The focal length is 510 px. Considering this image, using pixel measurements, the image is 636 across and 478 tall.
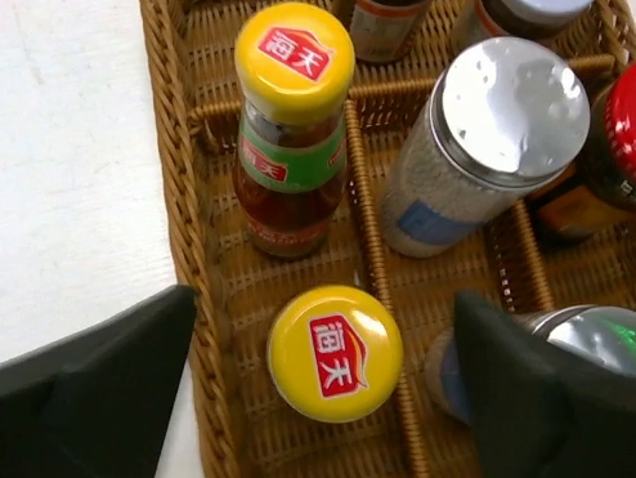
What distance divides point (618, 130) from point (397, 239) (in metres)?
0.13

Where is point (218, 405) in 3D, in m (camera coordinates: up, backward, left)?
(-0.082, -0.249, 0.049)

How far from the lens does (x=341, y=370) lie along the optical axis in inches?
6.77

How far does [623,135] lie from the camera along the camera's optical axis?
203 millimetres

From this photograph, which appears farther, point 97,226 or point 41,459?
point 97,226

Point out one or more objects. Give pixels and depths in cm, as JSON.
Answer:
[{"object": "wicker tray", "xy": [169, 124], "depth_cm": 27.7}]

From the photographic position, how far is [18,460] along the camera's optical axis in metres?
0.07

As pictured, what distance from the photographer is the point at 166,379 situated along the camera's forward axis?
125 millimetres

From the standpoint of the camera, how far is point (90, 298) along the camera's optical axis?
31.3 cm

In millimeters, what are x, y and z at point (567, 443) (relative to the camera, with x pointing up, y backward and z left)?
(-28, -67, -34)

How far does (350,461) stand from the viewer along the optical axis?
0.29 meters

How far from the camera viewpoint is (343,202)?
330mm

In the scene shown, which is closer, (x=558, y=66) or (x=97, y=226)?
(x=558, y=66)

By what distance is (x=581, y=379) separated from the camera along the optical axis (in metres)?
0.08

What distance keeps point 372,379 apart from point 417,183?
96mm

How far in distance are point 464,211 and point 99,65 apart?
0.879ft

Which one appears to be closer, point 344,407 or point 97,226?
point 344,407

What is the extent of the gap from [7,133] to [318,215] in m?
0.23
